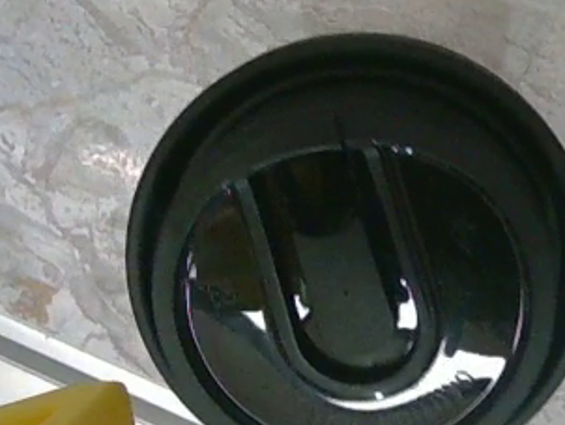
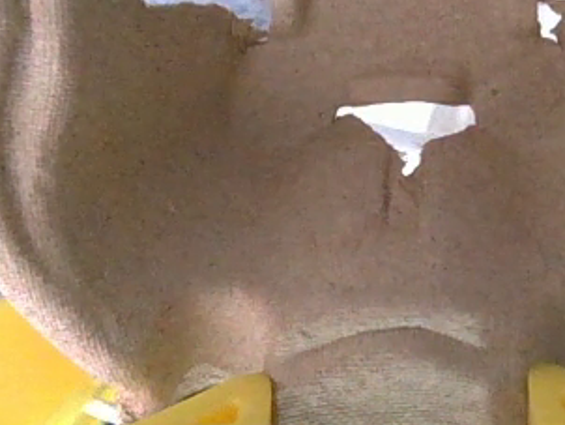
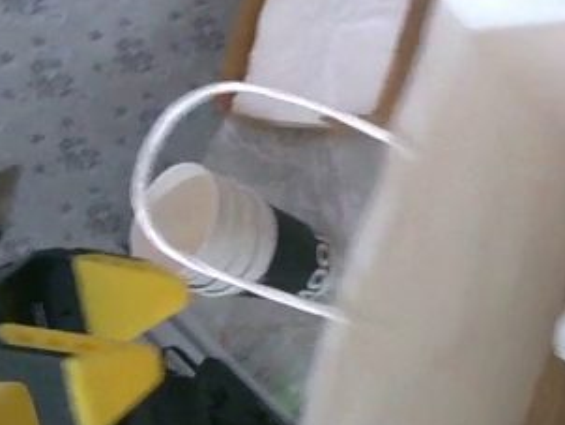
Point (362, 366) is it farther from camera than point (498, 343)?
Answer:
No
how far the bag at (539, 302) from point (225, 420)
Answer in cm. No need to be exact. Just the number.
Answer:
28
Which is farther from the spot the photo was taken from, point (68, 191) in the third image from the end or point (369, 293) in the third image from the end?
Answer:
point (68, 191) in the third image from the end
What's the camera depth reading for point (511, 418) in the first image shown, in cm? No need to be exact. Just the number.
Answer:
13
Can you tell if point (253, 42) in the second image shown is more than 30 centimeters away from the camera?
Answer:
No
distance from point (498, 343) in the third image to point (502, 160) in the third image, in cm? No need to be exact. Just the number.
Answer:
10
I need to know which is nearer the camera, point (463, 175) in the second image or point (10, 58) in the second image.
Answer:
point (10, 58) in the second image
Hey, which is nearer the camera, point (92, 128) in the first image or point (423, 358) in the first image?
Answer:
point (423, 358) in the first image
